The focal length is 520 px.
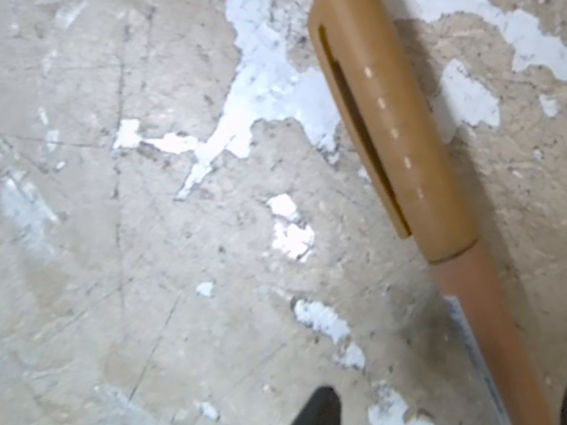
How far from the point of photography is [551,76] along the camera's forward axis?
0.10 metres

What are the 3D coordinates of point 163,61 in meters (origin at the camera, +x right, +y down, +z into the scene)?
(-0.024, -0.031, 0.123)

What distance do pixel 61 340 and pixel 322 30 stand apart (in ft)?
0.29

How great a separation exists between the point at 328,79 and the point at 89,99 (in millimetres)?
53

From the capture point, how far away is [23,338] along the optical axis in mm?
147

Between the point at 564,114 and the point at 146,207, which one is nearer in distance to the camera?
the point at 564,114

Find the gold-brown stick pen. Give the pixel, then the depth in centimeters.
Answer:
[504,345], 10.5 centimeters

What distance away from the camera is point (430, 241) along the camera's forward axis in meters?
0.10

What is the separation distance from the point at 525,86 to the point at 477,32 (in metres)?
0.01

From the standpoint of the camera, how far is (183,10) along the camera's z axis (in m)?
0.12

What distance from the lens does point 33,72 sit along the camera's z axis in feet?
0.43

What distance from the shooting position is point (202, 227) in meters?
0.13

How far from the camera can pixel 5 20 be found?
0.427 ft

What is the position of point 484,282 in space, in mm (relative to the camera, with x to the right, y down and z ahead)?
(41, 14, 104)

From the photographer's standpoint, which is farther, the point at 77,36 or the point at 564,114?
the point at 77,36

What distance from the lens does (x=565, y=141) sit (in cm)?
10.2

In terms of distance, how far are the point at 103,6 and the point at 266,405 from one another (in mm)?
90
